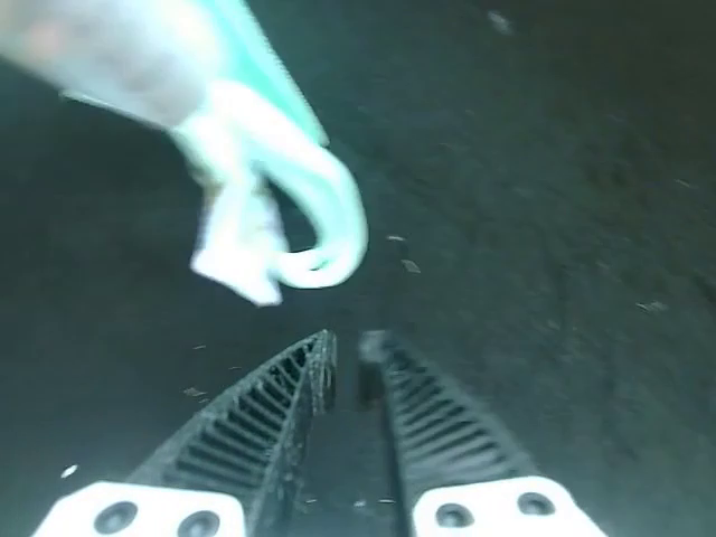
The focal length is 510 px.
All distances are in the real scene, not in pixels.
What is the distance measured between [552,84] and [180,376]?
206 millimetres

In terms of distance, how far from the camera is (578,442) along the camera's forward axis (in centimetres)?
19.3

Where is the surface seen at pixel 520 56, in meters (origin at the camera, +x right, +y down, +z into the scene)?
(0.077, -0.095, 0.234)

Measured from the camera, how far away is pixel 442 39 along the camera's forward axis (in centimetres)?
24.0

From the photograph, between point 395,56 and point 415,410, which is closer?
point 415,410

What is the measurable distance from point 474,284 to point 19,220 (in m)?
0.202

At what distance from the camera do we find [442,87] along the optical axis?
0.233m

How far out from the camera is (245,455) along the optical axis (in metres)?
0.090

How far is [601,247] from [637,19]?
4.45 inches

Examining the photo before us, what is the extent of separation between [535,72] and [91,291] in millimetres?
219

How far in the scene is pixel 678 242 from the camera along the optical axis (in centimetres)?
20.8

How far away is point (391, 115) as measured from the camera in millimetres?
233

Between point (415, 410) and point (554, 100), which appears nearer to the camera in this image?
point (415, 410)

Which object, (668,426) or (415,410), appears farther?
(668,426)

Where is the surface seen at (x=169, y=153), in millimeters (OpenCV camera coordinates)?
(-85, -50, 234)

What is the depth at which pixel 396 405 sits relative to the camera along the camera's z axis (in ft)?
0.337

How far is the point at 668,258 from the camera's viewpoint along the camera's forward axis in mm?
207

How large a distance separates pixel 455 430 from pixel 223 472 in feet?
0.138

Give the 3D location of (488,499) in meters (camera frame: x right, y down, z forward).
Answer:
(0.020, 0.036, 0.077)

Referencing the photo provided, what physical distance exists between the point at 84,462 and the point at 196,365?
0.189 feet

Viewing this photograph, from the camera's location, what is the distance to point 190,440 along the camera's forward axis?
91mm
